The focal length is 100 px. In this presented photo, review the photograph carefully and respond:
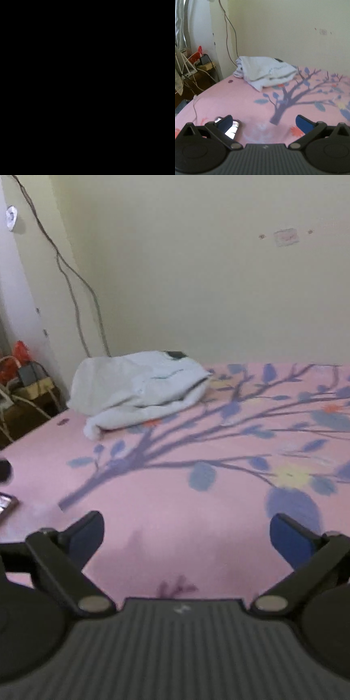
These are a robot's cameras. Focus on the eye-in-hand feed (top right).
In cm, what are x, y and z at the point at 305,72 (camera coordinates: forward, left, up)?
(44.7, -20.3, 7.4)

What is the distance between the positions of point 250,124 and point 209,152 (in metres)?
0.199

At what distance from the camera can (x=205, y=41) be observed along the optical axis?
0.609 m

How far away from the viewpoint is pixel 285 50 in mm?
519

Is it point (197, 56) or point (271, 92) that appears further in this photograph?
point (197, 56)

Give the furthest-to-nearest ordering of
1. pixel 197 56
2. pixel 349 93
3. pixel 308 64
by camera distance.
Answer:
pixel 197 56, pixel 308 64, pixel 349 93

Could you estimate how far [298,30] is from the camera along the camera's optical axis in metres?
0.423

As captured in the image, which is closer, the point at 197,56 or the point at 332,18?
the point at 332,18

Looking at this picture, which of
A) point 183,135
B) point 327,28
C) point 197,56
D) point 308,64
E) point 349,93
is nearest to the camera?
point 183,135

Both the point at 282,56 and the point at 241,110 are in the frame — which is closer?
the point at 241,110

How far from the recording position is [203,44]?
632 mm

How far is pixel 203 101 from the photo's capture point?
35.0 cm

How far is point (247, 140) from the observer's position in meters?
0.201

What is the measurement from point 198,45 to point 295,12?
0.760m

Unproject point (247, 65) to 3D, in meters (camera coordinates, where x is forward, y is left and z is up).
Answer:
(0.416, 0.061, 0.091)

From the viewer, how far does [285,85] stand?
36.6 centimetres

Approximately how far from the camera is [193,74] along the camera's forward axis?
1.746 ft

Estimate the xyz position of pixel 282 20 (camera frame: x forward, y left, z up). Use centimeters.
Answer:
(43.4, -9.8, 34.7)

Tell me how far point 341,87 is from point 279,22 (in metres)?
0.433

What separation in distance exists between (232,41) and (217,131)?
0.706m

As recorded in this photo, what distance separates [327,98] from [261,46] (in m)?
0.466

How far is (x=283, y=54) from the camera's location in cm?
53.8

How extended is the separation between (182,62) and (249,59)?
45.0cm
